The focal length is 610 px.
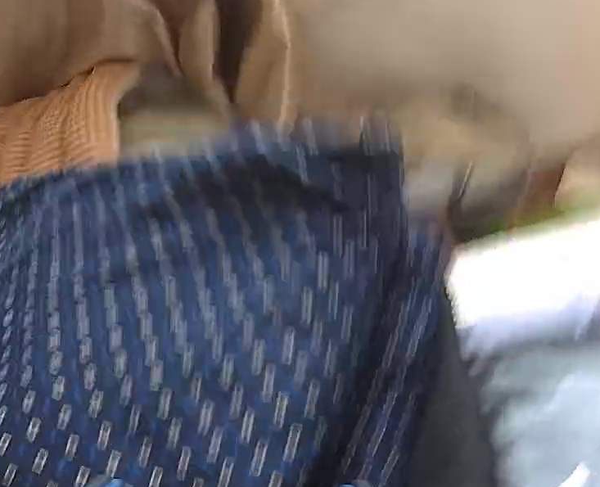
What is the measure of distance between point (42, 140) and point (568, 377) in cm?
81.4

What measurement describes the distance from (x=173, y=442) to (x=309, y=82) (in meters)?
0.969

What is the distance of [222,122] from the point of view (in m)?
0.985

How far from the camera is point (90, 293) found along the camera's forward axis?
0.240 meters

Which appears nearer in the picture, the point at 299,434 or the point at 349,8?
the point at 299,434

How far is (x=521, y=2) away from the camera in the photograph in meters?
0.940

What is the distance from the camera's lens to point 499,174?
2.779 feet

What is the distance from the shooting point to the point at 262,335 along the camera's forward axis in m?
0.218

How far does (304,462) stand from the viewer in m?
0.189

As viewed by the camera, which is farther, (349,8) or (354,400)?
(349,8)

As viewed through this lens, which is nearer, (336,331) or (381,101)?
(336,331)

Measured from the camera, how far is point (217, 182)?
0.271 m

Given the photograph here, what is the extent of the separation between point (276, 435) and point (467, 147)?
776 mm

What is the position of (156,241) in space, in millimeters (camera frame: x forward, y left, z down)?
(254, 60, -1)

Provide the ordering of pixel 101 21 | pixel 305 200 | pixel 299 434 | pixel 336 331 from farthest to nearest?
1. pixel 101 21
2. pixel 305 200
3. pixel 336 331
4. pixel 299 434

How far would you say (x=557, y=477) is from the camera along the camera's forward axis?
35.9cm

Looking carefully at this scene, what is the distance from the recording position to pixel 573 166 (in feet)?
3.486

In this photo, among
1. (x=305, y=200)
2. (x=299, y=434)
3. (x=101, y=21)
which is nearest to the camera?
(x=299, y=434)

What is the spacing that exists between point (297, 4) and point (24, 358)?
2.950 ft

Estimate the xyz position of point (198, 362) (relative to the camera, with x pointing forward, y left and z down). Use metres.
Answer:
(0.209, 0.035, 0.041)

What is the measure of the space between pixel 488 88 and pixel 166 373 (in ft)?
3.264

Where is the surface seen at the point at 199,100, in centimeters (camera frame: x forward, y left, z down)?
(99.4, 16.2, -24.2)

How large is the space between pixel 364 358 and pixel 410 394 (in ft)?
0.081
